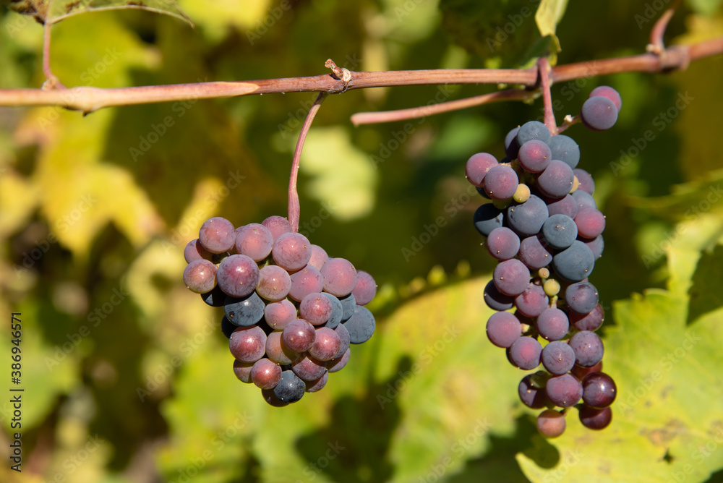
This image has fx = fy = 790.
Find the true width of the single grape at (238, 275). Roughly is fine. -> 13 mm
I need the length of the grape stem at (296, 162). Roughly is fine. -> 44 mm
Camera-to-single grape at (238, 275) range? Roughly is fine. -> 237 mm
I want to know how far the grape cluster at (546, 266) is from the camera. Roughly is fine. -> 266 mm
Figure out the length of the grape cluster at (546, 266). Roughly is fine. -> 103 mm
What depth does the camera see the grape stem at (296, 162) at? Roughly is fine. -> 255 mm
